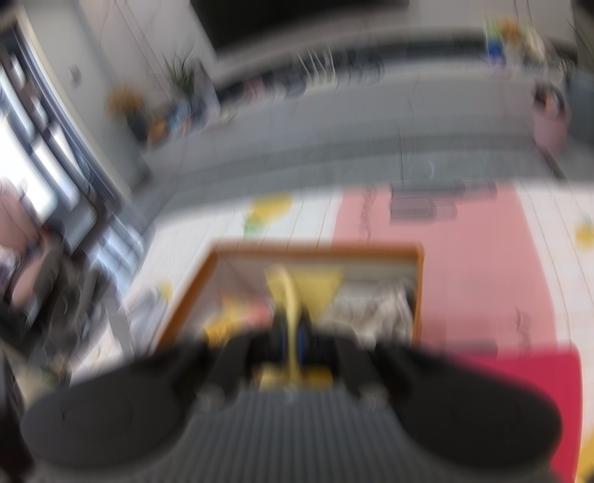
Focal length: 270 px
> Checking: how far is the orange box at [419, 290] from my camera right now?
17.3 cm
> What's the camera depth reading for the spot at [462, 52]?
104.5 cm
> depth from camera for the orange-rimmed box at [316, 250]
23.6 cm
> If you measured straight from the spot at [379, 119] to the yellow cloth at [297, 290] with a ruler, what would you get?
144.3 cm
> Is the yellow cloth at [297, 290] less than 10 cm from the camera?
Nope
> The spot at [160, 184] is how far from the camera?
197.3 cm
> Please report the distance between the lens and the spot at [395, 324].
19.2 cm
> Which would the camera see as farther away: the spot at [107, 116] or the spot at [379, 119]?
The spot at [107, 116]
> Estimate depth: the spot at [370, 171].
113.1 cm
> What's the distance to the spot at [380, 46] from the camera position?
119.9 cm
